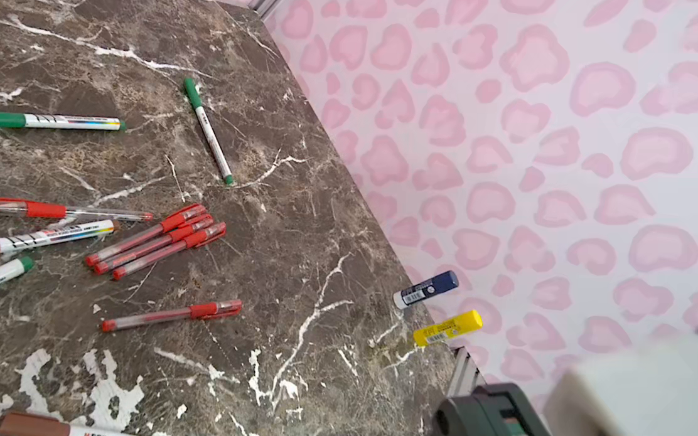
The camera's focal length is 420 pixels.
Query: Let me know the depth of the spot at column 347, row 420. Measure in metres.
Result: The depth is 0.49 m.
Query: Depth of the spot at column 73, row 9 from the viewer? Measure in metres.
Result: It's roughly 0.41 m from the lens.
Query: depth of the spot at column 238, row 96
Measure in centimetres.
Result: Maybe 60 cm.
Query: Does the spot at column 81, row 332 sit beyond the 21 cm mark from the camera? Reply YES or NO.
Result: YES
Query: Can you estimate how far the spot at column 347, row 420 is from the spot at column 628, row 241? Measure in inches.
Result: Close to 20 in.
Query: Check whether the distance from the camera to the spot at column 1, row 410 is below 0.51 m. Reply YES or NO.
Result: YES
